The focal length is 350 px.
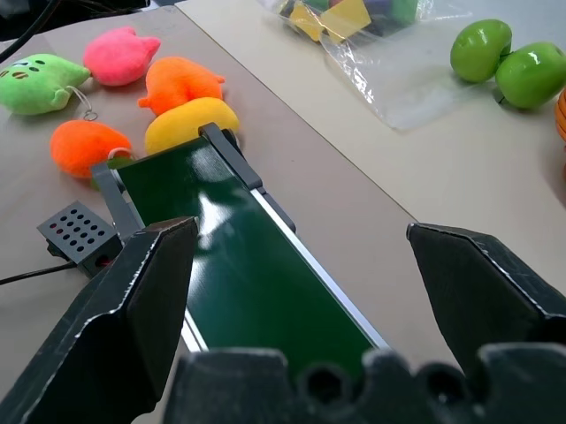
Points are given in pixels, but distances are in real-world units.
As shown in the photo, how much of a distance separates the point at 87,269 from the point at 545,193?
417 mm

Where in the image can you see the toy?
[37,82]

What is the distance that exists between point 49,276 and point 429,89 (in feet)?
1.52

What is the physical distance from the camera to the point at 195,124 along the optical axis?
0.35 m

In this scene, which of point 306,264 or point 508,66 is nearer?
point 306,264

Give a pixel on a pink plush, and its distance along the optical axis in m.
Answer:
(118, 55), 0.427 m

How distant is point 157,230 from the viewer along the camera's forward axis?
0.248ft

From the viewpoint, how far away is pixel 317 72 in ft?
1.58

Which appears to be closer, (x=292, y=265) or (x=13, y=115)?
(x=292, y=265)

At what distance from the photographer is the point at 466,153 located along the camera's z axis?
0.38 meters

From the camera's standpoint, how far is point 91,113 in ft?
1.36

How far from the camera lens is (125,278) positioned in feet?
0.20

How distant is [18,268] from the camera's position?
0.28m

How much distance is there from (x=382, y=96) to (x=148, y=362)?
442 millimetres

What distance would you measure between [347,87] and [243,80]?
138mm

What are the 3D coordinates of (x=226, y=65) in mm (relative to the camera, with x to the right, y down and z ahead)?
(-73, -206, 494)

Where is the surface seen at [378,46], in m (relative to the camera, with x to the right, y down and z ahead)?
(0.146, -0.240, 0.505)

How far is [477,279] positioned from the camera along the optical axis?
71mm

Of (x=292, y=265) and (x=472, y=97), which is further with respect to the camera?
(x=472, y=97)
